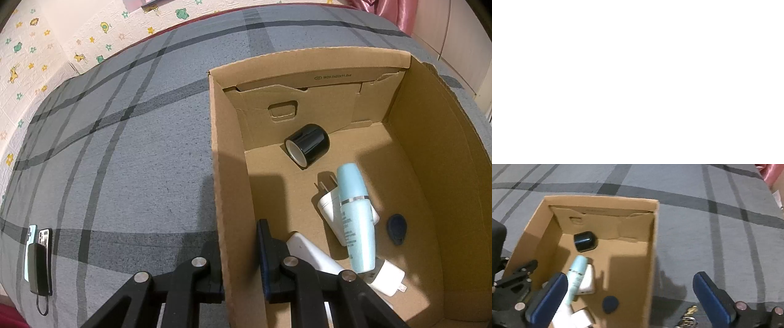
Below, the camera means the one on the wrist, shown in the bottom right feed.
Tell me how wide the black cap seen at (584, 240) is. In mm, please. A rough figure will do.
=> 47
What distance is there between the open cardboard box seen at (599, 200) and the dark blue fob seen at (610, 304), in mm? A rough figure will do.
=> 176
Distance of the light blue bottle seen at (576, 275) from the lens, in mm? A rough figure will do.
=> 232
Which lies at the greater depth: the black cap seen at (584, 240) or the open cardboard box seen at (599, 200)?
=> black cap
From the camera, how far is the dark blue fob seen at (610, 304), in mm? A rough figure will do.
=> 242
